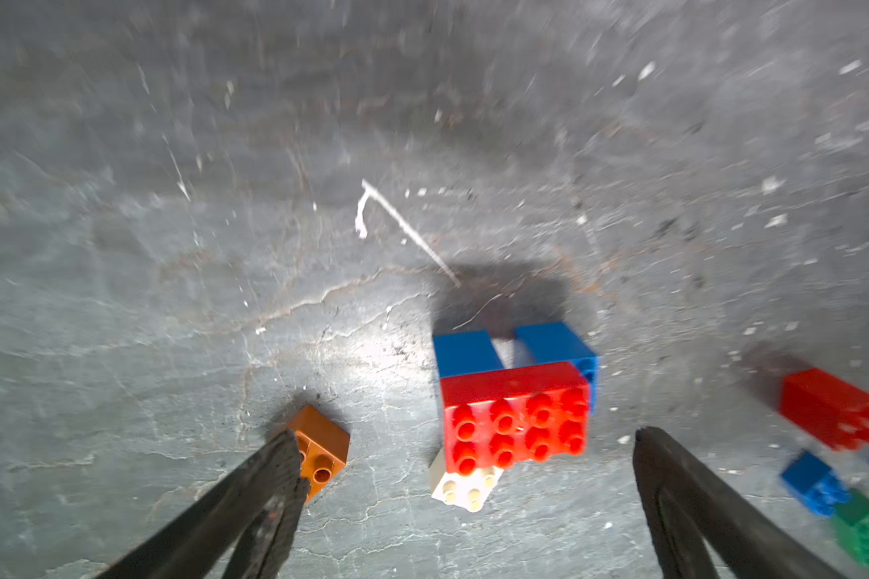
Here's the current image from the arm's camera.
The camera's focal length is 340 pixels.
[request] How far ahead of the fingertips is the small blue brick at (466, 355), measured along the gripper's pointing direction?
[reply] 7.1 cm
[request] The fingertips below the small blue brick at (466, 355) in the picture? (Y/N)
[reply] Y
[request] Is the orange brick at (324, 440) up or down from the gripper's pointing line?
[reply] Down
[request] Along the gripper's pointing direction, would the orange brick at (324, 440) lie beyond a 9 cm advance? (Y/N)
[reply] N
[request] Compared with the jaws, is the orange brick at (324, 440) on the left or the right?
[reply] Left
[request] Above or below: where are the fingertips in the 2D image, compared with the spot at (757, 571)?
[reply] Above
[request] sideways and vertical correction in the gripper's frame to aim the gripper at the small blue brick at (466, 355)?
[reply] 0.2 cm left, then 2.8 cm down
